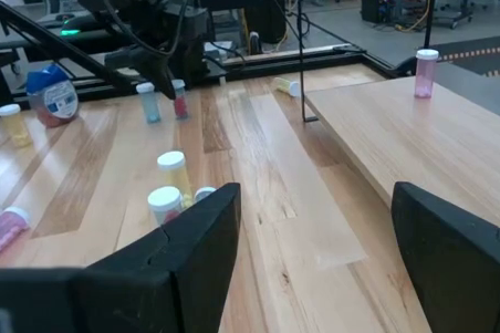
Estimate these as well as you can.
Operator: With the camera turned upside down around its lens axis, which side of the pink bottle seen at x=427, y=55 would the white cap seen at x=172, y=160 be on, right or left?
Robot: right
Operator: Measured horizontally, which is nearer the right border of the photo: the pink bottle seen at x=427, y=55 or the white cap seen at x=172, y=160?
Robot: the pink bottle
